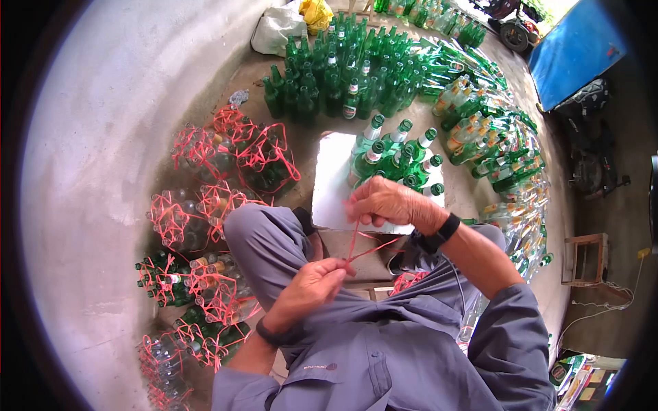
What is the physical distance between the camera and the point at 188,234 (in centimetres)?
60.0

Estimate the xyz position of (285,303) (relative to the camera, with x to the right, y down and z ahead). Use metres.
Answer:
(-0.085, 0.145, 0.282)

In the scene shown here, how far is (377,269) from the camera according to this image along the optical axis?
839mm

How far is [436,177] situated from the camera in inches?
27.91

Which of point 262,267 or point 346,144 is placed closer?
point 262,267

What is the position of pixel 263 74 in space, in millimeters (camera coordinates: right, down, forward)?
(-446, -736, 957)

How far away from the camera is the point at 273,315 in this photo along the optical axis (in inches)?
11.04

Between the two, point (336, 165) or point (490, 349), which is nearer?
point (490, 349)

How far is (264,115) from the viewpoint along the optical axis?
946 mm

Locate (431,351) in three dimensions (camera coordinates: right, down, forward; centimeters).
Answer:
(14.1, 23.4, 25.8)

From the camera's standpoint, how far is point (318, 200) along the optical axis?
659 mm

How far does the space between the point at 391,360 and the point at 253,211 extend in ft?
1.185

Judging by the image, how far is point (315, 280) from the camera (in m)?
0.302

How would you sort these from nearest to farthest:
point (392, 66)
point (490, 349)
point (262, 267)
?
point (490, 349), point (262, 267), point (392, 66)

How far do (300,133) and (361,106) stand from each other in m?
0.330

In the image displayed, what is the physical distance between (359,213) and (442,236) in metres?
0.144

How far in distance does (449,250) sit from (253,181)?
637 mm

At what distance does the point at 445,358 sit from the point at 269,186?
0.699 meters

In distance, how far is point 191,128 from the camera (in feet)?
1.983

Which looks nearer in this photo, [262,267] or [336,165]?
[262,267]

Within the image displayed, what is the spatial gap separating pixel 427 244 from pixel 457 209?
72.9cm

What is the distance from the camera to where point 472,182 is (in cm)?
96.9

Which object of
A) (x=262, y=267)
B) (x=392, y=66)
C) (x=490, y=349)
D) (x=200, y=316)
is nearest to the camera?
(x=490, y=349)
